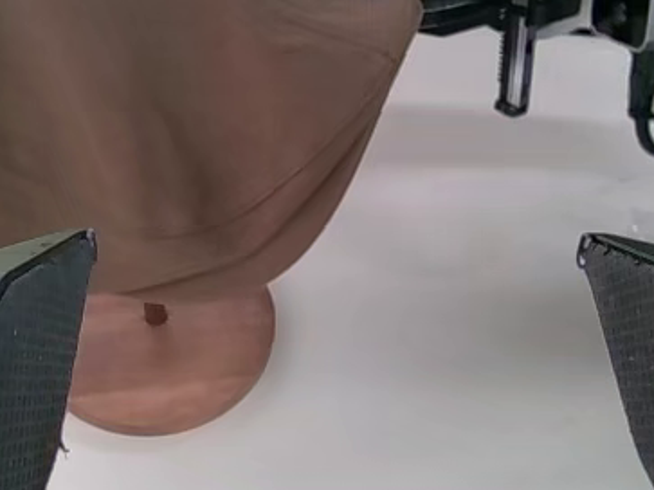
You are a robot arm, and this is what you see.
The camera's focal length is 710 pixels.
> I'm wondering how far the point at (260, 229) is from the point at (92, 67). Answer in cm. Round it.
roughly 8 cm
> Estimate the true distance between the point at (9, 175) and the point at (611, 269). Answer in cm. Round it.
roughly 21 cm
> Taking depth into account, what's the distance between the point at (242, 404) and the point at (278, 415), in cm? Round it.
roughly 2 cm
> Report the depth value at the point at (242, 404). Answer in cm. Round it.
roughly 40 cm
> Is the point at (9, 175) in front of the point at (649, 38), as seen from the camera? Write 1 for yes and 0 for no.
1
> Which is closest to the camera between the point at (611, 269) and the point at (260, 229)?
the point at (611, 269)
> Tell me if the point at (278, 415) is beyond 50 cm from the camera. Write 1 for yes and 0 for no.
0
